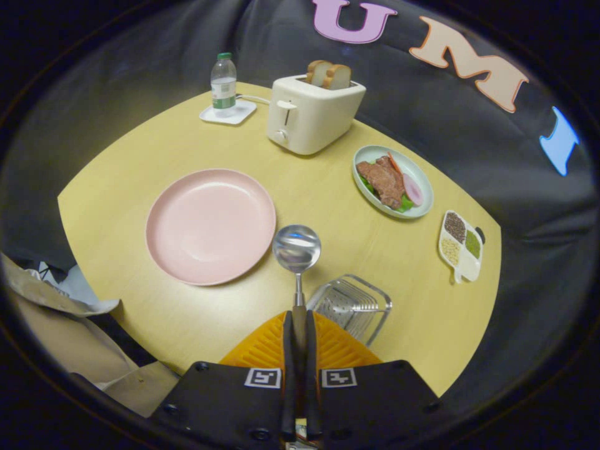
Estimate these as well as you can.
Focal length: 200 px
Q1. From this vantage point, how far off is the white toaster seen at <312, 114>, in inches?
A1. 11.9 in

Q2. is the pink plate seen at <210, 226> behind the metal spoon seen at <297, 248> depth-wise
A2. yep

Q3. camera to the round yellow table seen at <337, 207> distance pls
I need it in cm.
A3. 36.5 cm

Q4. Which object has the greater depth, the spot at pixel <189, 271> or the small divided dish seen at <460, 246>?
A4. the small divided dish seen at <460, 246>

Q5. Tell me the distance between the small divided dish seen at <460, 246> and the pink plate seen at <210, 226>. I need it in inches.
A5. 19.7 in

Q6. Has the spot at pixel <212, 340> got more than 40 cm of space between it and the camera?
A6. nope

